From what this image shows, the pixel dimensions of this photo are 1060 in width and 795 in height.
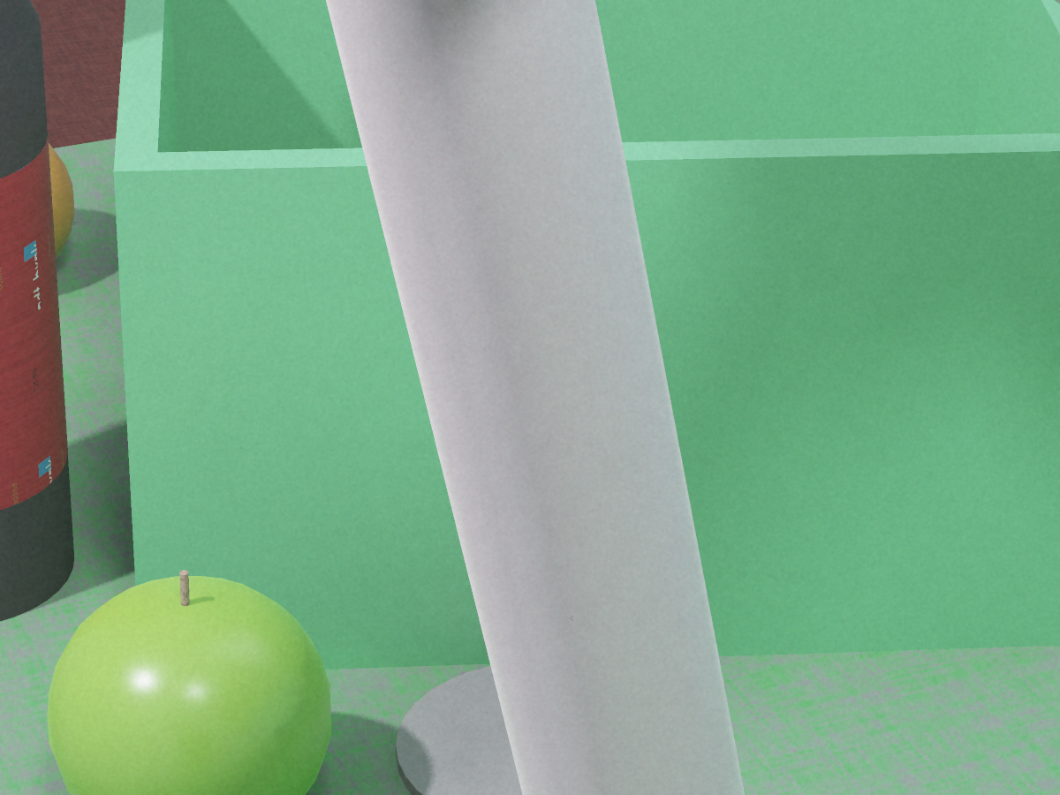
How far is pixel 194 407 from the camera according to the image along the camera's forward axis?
3.216 ft

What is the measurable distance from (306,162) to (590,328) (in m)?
0.384

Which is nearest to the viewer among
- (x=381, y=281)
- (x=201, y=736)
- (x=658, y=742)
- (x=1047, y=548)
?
(x=658, y=742)

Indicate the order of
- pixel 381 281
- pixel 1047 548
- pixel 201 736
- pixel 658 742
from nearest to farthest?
pixel 658 742 → pixel 201 736 → pixel 381 281 → pixel 1047 548

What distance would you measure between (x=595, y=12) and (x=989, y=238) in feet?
1.424

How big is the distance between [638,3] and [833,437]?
20.2 centimetres

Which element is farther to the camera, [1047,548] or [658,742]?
[1047,548]

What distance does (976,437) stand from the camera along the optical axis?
1.006 m

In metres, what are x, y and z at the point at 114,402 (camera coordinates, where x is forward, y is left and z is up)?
(1.172, 0.145, -0.002)

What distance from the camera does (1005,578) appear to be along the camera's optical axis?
3.384 ft

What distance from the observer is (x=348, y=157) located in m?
0.951

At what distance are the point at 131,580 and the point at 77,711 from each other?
15.9cm

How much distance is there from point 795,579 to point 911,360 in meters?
0.081

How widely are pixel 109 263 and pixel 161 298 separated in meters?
0.309

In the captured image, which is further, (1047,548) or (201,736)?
(1047,548)

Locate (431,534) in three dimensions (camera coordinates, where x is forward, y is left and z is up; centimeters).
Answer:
(100.8, 3.0, -4.1)

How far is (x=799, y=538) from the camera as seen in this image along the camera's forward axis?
3.341 feet

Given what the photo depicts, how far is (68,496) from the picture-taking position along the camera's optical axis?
1064 millimetres

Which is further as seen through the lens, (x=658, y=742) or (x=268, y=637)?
(x=268, y=637)

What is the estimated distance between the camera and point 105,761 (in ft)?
2.984

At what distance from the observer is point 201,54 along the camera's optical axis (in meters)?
1.129

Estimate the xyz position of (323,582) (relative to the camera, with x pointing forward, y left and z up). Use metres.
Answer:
(1.013, 0.062, -0.056)

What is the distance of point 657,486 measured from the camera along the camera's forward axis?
60.5 centimetres
